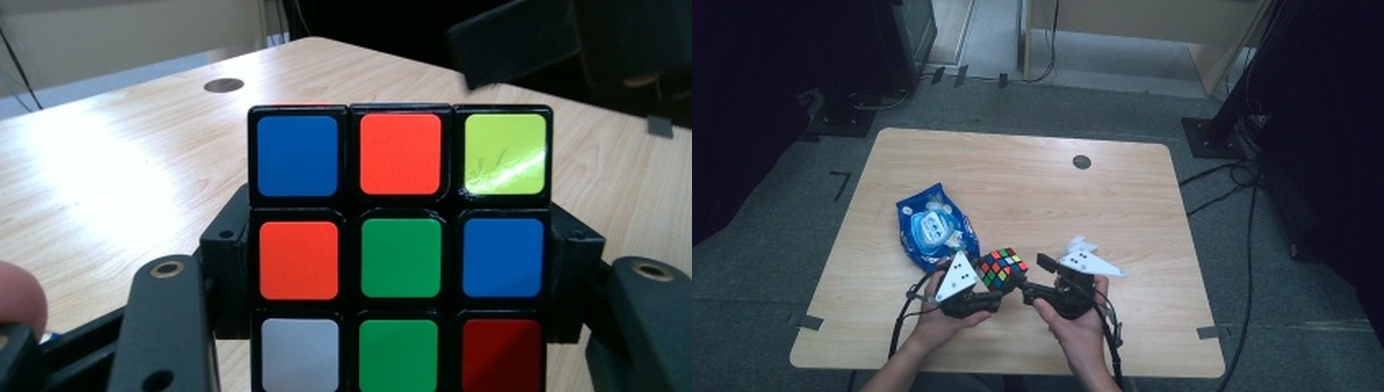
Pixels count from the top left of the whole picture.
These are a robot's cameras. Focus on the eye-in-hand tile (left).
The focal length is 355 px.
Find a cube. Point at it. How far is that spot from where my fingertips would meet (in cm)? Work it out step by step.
Where the fingertips would meet: at (377, 216), depth ≈ 11.2 cm
Cube: at (400, 246), depth ≈ 6.8 cm
Ahead = object depth - fingertip depth = 6.8 - 11.2 = -4.4 cm
Right of the fingertips ≈ 0.0 cm
Down from the fingertips ≈ 0.3 cm
Straight-line distance = sqrt(ahead^2 + right^2 + down^2) = sqrt((-4.4)^2 + 0.0^2 + 0.3^2) = 4.4 cm
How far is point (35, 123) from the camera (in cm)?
35.8
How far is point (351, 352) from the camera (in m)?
0.070
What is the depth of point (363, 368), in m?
0.070
